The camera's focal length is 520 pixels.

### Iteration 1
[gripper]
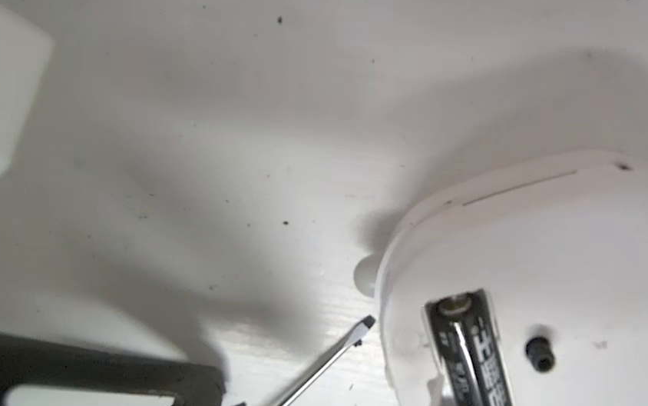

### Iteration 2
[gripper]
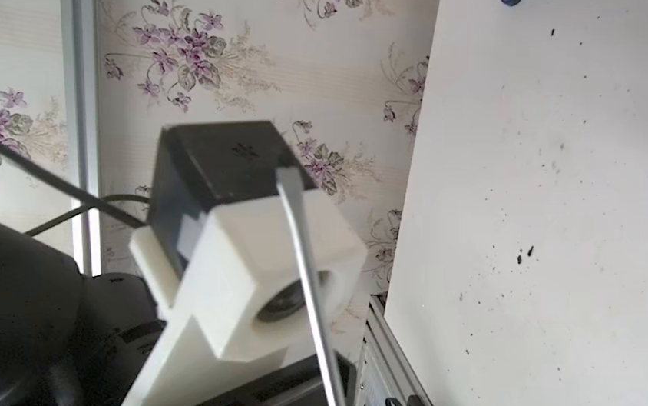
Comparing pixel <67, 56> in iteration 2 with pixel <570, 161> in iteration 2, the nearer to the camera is pixel <570, 161> in iteration 2.

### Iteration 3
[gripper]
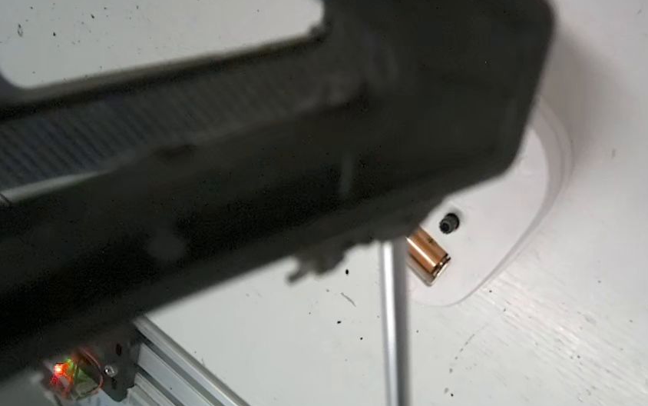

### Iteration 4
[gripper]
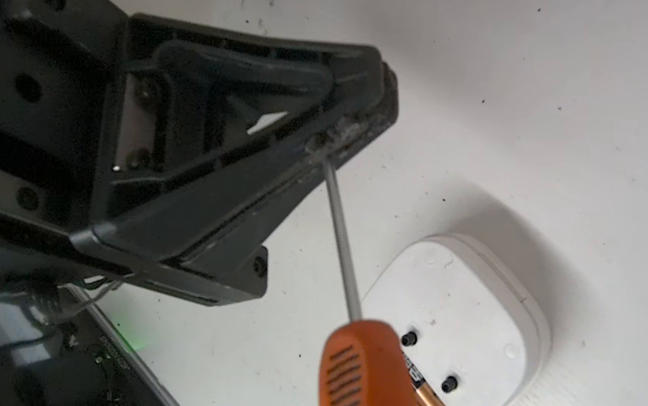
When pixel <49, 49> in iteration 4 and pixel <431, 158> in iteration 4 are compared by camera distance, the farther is pixel <431, 158> in iteration 4.
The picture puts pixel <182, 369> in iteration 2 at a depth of 0.141 metres.
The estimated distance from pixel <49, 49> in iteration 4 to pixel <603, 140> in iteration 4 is 0.220 metres.
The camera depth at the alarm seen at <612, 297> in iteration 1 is 0.114 metres.
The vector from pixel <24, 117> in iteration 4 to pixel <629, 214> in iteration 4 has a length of 0.233 metres.
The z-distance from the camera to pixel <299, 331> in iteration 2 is 0.127 metres.
